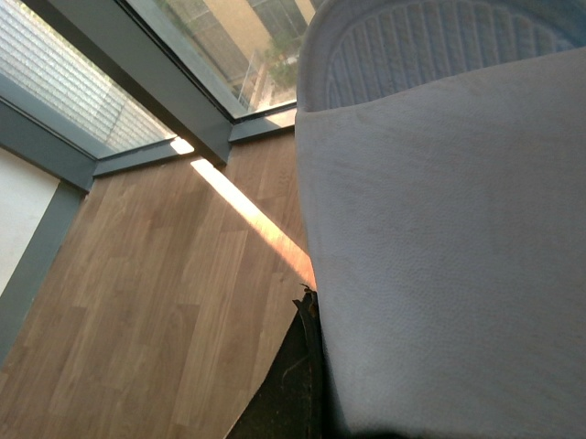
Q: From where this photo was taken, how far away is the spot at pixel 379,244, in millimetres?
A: 70
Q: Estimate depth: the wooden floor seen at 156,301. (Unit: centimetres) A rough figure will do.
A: 114
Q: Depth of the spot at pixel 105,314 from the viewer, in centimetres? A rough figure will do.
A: 123
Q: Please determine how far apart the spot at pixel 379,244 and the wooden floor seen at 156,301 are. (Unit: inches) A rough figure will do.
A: 46
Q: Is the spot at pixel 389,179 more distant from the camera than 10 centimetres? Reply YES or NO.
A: NO.
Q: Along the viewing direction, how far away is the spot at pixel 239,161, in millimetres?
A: 1264
